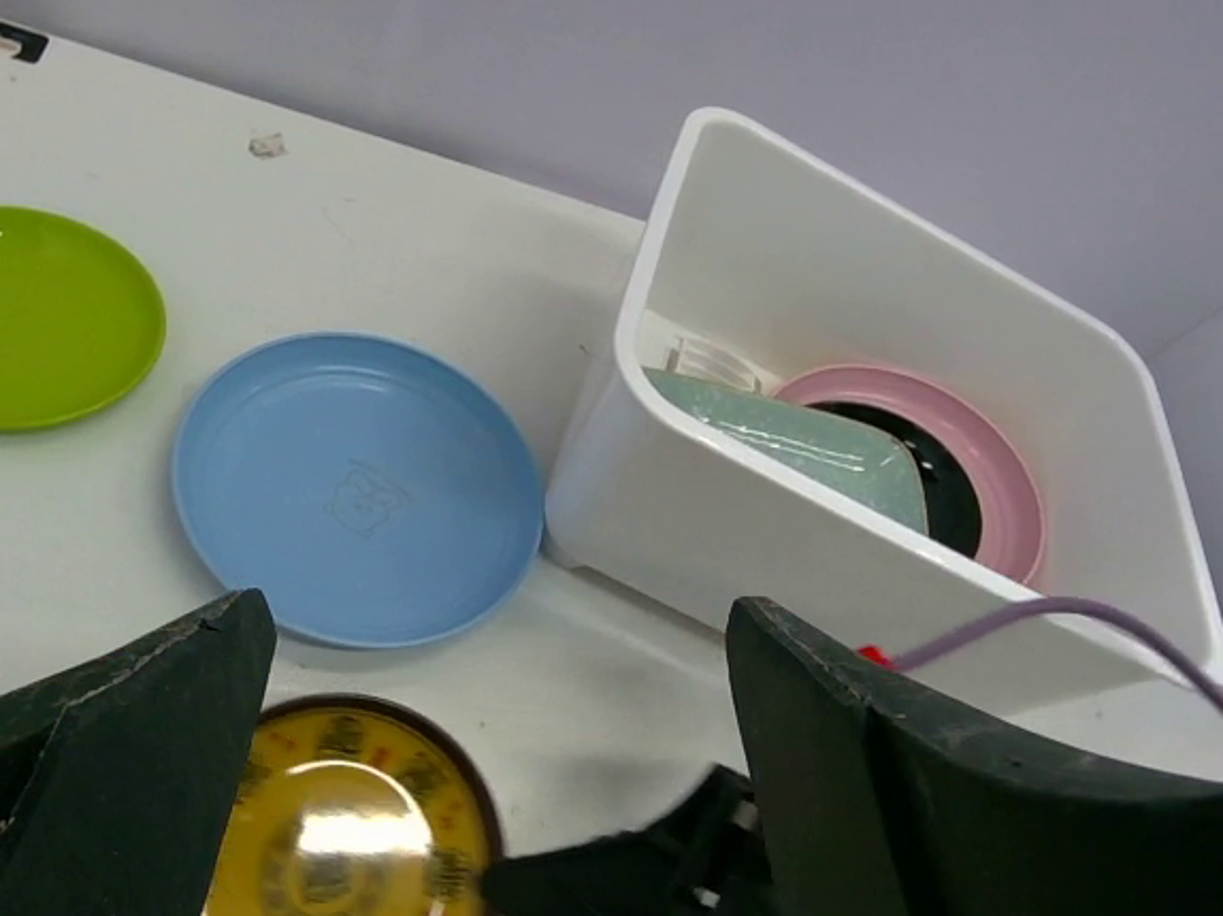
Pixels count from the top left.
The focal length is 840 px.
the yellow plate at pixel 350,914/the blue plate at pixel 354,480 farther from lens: The blue plate
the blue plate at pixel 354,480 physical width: 0.199m
